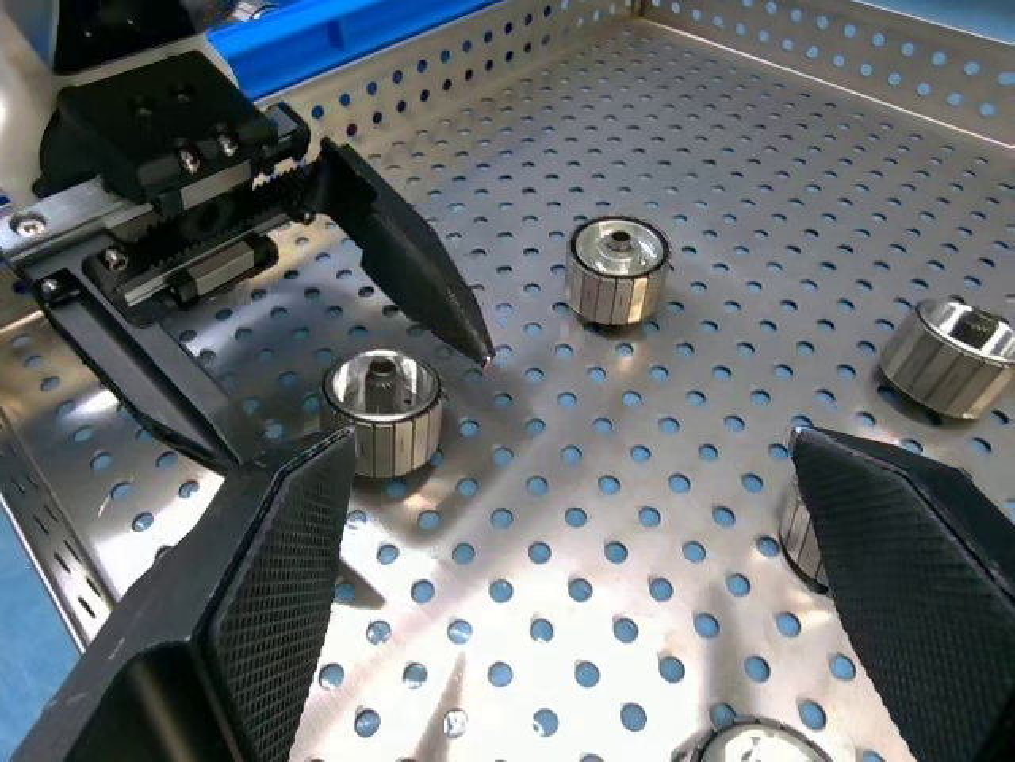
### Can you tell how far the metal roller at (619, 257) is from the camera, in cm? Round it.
It's about 21 cm away.

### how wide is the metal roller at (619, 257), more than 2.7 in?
no

